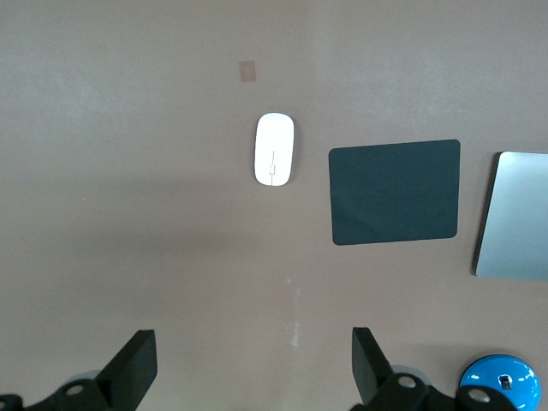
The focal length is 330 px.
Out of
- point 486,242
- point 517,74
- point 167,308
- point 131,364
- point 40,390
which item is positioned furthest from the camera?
point 40,390

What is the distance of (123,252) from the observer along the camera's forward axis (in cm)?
58.0

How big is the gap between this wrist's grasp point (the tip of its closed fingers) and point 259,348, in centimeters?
49.4

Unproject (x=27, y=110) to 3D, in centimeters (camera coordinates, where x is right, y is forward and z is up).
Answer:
(-40.0, 52.9, 16.0)

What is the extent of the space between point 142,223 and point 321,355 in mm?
403

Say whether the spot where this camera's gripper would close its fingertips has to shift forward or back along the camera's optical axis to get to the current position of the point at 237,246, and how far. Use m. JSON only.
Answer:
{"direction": "forward", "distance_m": 0.407}

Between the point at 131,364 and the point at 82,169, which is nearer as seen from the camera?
the point at 131,364

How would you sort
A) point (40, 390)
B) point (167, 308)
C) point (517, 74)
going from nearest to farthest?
1. point (517, 74)
2. point (167, 308)
3. point (40, 390)

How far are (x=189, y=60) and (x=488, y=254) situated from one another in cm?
58.0

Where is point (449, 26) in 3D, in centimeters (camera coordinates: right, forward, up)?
(25.4, 48.2, 26.7)

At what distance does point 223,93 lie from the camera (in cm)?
51.4

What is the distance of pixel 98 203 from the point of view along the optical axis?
0.561 metres

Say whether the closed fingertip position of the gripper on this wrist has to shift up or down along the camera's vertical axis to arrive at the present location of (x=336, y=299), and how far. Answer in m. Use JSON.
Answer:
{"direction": "down", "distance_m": 0.097}

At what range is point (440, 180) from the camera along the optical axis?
1.750 feet

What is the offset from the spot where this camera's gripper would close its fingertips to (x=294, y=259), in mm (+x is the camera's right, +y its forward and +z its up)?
(42, 409, -24)

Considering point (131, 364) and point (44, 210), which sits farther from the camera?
point (44, 210)

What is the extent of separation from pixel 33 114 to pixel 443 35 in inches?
25.51

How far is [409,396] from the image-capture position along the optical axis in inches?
3.79

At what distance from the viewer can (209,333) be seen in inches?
24.09

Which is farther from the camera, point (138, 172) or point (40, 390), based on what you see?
point (40, 390)

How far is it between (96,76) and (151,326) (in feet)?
1.440

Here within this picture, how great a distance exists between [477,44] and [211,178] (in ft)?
1.480

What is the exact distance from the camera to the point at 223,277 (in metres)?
0.585

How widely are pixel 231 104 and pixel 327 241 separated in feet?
0.895

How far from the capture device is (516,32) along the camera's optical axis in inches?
18.97

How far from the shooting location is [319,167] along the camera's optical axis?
536 mm

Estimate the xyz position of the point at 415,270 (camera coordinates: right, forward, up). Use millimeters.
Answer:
(240, 571, -105)
